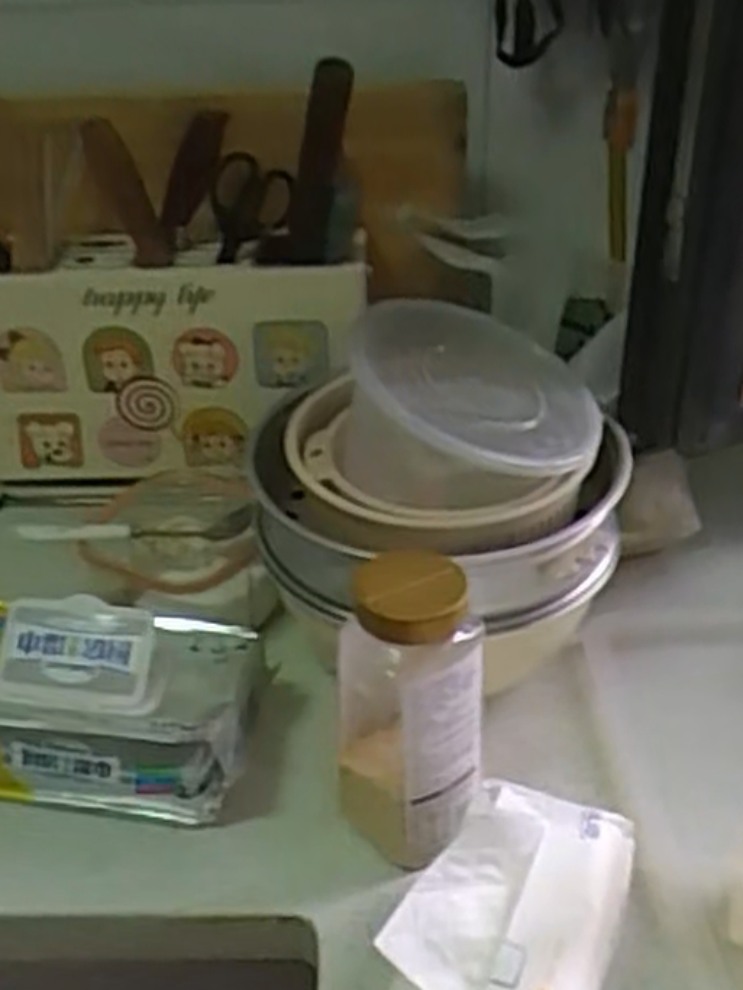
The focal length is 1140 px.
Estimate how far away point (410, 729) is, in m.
0.644
